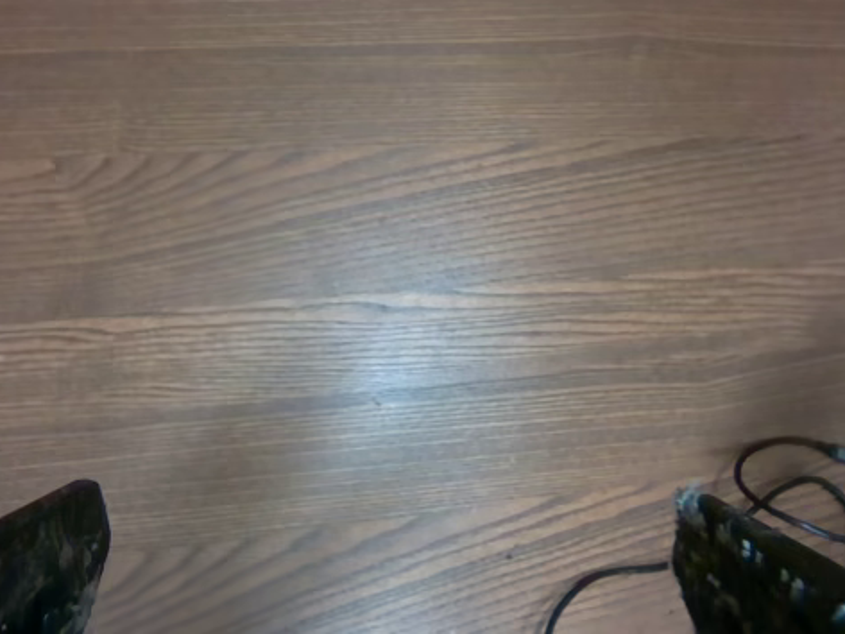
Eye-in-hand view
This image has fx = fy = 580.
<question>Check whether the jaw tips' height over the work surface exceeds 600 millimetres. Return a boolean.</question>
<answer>False</answer>
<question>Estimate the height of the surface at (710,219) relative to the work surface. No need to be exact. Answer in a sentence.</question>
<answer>Its height is 0 millimetres.</answer>
